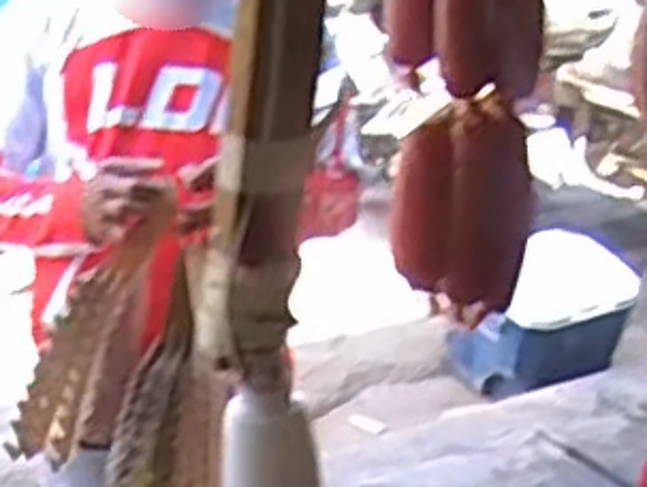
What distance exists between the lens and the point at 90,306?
1.398 metres

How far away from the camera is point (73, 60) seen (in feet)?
5.025

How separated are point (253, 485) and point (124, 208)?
791 millimetres

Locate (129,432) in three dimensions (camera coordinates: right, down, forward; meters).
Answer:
(-0.234, 0.228, 1.442)

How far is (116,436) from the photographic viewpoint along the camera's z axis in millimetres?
1444

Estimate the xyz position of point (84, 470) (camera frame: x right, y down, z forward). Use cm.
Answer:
(-32.6, 31.0, 162.7)

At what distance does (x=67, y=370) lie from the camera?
53.54 inches

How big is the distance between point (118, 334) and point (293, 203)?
35.23 inches

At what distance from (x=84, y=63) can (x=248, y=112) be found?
1028 mm

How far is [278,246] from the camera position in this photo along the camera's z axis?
571mm

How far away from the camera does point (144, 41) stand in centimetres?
153.1

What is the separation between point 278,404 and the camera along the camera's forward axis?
0.586 meters

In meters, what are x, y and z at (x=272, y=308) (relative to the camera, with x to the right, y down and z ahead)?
(-0.024, 0.031, 0.575)

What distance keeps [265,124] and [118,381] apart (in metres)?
0.946

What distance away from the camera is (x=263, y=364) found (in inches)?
22.84

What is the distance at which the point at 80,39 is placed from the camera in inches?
60.24
